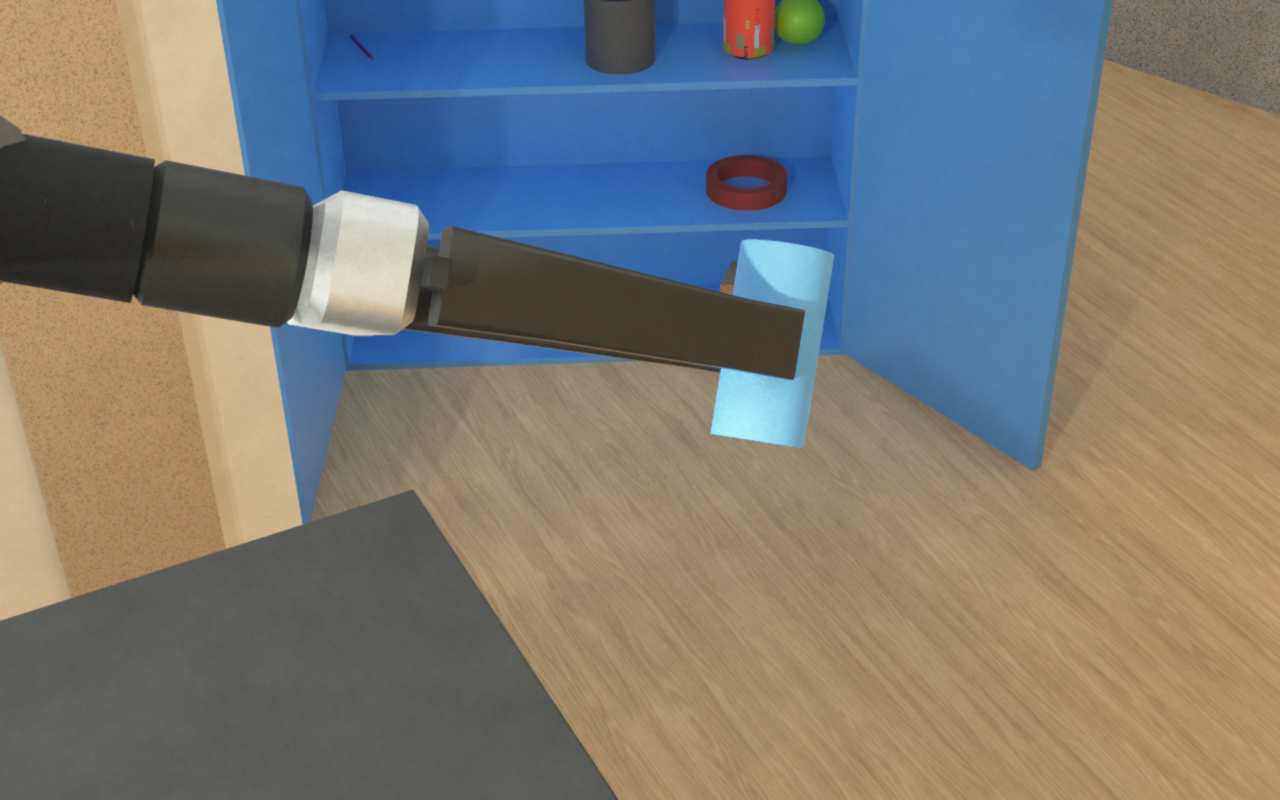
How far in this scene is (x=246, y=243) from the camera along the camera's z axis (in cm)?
49.3

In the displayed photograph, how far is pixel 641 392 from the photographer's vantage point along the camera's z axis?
220.9 cm

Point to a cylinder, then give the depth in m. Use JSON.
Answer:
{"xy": [766, 395], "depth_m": 0.553}

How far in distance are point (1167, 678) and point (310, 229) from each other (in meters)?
1.471

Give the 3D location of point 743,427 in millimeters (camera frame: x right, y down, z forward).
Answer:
(33, 9, 554)

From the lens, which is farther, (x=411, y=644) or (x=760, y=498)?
(x=760, y=498)

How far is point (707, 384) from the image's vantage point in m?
2.221

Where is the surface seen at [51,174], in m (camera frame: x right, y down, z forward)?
(-0.162, -0.062, 0.479)

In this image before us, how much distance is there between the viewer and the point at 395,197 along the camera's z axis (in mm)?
2217

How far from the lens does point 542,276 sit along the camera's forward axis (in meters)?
0.501

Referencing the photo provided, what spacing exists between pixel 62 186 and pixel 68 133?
873mm

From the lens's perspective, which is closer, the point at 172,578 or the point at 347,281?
the point at 347,281

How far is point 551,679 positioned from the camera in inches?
70.72

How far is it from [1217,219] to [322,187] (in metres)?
1.309

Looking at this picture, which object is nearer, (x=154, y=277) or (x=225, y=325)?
(x=154, y=277)

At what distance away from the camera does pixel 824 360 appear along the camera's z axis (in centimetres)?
226.2

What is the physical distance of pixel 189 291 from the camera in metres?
0.495

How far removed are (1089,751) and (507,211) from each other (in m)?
0.969
